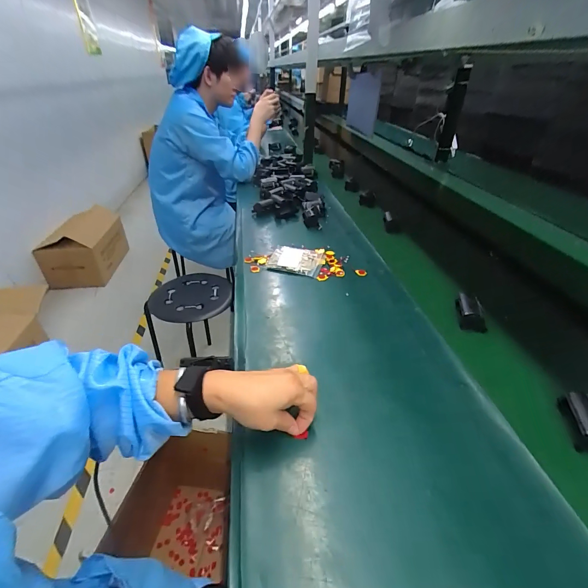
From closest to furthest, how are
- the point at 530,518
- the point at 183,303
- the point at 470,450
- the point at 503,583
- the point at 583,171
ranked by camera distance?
the point at 503,583 → the point at 530,518 → the point at 470,450 → the point at 183,303 → the point at 583,171

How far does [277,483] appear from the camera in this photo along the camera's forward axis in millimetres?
361

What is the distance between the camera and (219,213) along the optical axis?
154.5cm

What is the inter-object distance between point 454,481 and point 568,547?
10.3 cm

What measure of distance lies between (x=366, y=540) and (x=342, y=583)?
4.2 centimetres

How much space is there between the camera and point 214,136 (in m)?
1.327

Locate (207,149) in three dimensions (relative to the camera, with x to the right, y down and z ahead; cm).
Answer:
(-35.3, -58.9, 128.4)

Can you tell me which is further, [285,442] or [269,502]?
[285,442]

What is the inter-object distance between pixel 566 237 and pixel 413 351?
88.5cm

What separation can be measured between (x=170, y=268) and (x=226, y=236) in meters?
1.012

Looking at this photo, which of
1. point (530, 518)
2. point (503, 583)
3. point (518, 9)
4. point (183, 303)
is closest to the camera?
point (503, 583)

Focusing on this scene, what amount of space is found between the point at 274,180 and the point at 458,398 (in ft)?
3.445

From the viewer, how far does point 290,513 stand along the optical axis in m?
0.335

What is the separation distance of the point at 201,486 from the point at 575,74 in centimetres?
201.3

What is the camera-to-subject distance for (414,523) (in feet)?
1.040

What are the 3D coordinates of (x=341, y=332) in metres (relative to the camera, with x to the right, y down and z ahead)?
(0.086, 0.069, 0.566)

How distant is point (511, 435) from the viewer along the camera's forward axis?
1.259 ft

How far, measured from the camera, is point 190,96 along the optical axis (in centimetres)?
130.5

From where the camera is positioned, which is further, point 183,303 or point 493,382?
point 183,303

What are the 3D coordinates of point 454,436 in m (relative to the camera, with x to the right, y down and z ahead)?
(0.199, 0.177, 0.392)

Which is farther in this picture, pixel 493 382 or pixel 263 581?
pixel 493 382

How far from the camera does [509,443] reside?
377 millimetres

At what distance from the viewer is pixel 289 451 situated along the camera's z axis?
0.394m
